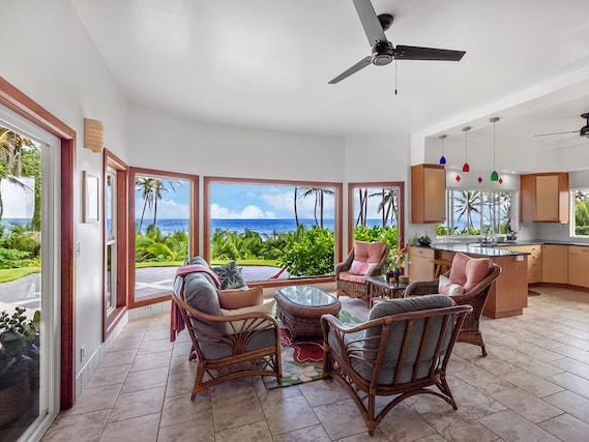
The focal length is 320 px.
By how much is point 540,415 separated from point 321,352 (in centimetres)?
184

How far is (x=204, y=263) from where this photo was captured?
3898mm

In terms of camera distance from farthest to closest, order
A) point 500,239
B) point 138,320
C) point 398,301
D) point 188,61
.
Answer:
point 500,239
point 138,320
point 188,61
point 398,301

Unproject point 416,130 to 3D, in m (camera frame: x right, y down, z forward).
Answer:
(2.22, -1.63, 5.68)

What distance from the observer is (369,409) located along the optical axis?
6.75ft

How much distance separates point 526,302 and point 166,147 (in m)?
5.66

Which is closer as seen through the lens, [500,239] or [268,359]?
[268,359]

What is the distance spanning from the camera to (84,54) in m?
2.68

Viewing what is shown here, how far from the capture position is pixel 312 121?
5.07 m

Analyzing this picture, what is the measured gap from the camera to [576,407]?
2.27m

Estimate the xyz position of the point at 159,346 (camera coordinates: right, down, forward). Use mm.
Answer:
(-1473, 1374, 3518)

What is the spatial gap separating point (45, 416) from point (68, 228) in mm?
1323

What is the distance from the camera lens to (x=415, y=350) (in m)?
2.06

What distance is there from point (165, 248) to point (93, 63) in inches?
110

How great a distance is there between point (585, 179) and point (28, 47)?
8620 millimetres

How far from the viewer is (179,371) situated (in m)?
2.96

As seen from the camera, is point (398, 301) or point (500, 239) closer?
point (398, 301)

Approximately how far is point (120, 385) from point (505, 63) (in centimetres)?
466

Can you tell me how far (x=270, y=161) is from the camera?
5.63 meters

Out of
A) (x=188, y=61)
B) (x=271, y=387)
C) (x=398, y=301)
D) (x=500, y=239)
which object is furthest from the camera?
(x=500, y=239)

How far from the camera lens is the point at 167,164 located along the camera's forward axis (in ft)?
15.5

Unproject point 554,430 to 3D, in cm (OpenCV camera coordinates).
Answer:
(171, 137, 203)
